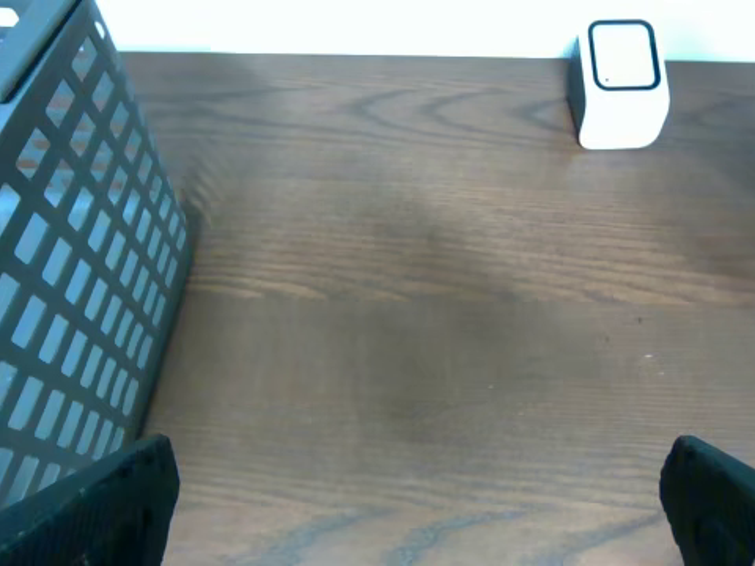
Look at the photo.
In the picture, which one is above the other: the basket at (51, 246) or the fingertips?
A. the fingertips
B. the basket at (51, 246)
B
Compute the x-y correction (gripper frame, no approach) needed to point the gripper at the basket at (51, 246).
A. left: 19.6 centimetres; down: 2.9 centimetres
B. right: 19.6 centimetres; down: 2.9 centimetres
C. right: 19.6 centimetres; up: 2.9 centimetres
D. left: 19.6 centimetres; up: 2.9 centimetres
A
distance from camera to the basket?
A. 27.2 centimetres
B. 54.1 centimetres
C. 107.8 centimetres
A
